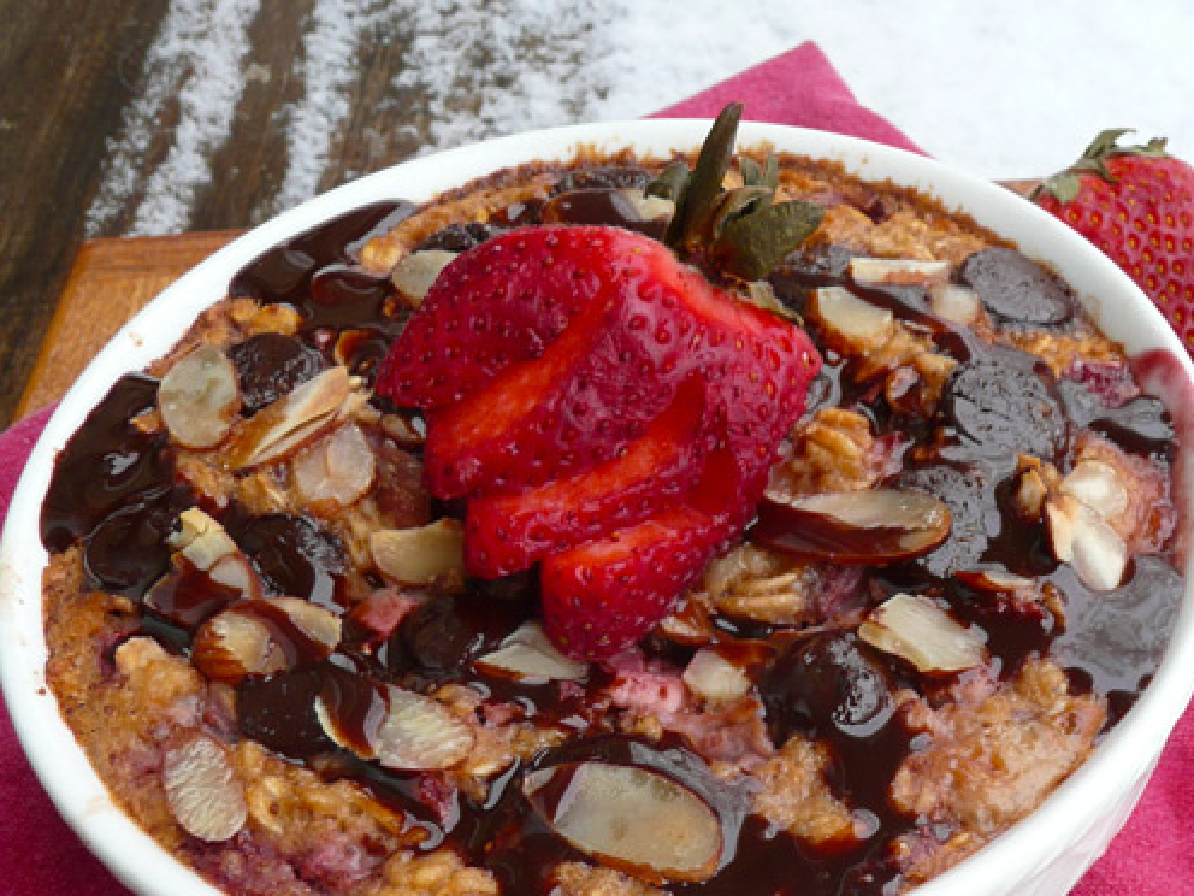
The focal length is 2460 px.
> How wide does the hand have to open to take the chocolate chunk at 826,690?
0.5 inches
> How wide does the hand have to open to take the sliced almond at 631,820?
0.4 inches
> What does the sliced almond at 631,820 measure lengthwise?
0.8 inches
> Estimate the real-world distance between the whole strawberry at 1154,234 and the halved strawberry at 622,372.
3.8 inches
